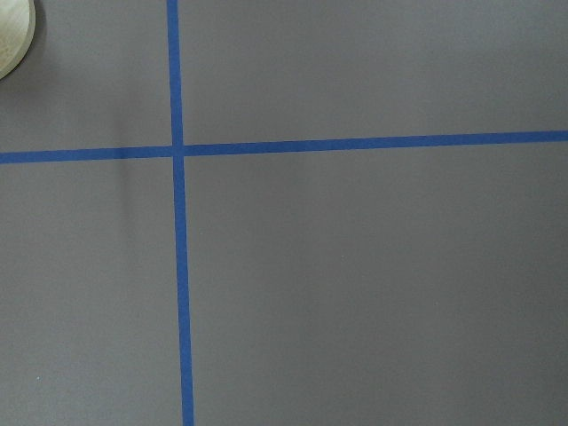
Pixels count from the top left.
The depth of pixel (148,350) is 37.1 cm.
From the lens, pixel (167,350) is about 37.2 cm away.
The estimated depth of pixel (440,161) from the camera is 38.2 cm.
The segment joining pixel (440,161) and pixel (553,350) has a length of 20.3 cm.
